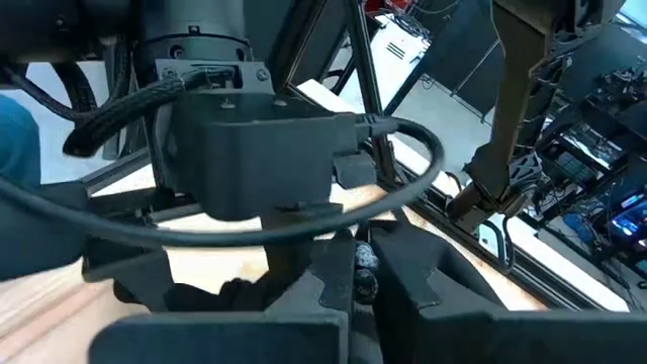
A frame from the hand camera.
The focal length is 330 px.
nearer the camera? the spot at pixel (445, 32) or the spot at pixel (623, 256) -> The spot at pixel (445, 32).
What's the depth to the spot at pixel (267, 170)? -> About 11 centimetres.
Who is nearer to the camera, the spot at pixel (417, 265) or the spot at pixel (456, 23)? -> The spot at pixel (417, 265).
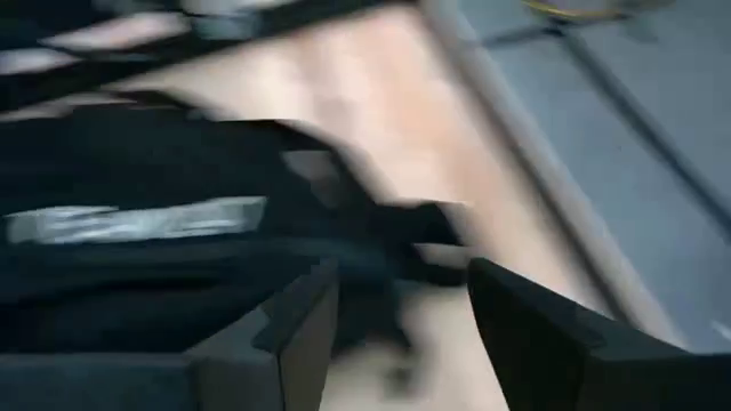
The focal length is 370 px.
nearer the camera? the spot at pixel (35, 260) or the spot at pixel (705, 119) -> The spot at pixel (35, 260).
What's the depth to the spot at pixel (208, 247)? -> About 30 centimetres.
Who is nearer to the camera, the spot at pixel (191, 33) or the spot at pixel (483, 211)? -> The spot at pixel (483, 211).
